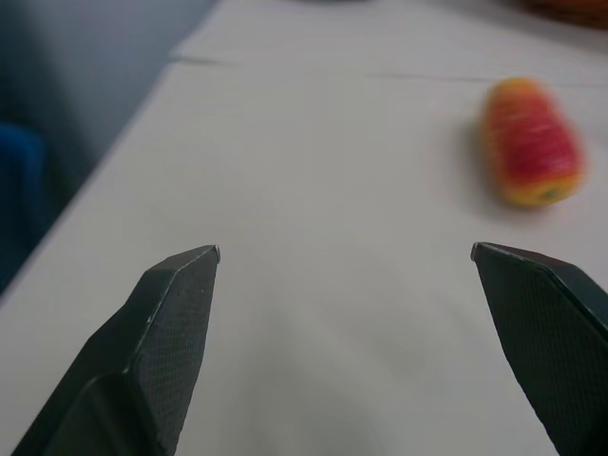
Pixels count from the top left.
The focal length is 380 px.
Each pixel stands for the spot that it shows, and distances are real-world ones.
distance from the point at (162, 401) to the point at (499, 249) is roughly 3.2 in
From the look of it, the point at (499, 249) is 3.6 in from the camera.
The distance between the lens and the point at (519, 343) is 3.2 in.
